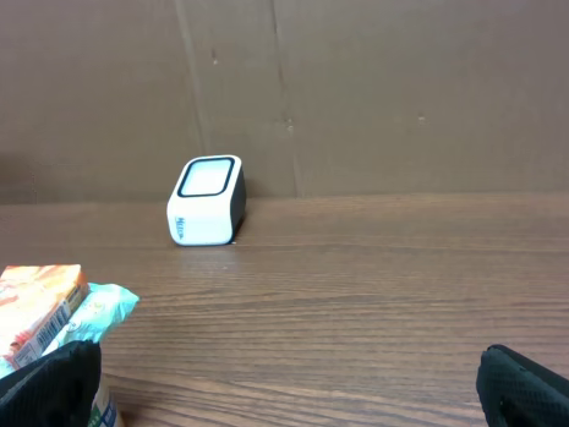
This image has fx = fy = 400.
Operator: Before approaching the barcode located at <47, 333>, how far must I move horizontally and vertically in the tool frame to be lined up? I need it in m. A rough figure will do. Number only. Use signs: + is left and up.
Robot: [0.14, -0.08]
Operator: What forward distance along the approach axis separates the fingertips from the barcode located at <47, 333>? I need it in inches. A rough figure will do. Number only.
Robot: 4
